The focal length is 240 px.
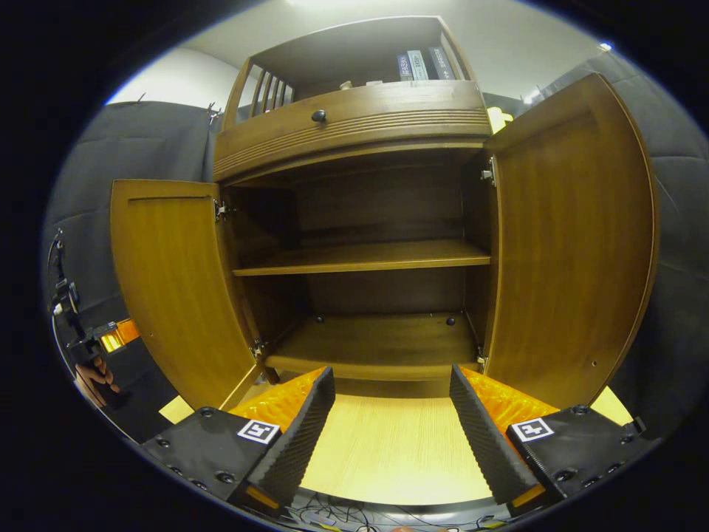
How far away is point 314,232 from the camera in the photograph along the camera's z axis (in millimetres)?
745

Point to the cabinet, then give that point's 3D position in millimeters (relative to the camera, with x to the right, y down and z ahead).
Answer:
(360, 126), at (0, -259, 328)

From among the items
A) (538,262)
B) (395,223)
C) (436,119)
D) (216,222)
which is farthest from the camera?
(395,223)

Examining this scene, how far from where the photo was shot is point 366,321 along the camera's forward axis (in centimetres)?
74.7

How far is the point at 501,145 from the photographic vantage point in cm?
23.9

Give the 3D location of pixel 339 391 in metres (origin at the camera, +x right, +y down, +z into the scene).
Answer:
(-0.052, 0.372, 0.546)

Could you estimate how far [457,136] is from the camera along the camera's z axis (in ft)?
0.970

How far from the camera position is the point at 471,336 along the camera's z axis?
1.807 ft

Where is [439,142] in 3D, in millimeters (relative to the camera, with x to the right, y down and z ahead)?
(126, -223, 309)

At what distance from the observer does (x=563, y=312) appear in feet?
0.498

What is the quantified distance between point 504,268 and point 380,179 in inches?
18.86

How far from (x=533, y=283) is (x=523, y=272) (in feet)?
0.093

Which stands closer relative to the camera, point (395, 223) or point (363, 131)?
point (363, 131)

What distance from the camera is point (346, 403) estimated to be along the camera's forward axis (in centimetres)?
49.3

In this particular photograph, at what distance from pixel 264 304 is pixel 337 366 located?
10.68 inches

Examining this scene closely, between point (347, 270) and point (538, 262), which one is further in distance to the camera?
point (347, 270)

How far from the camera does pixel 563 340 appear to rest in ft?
0.480

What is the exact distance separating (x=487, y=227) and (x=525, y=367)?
27.2 centimetres
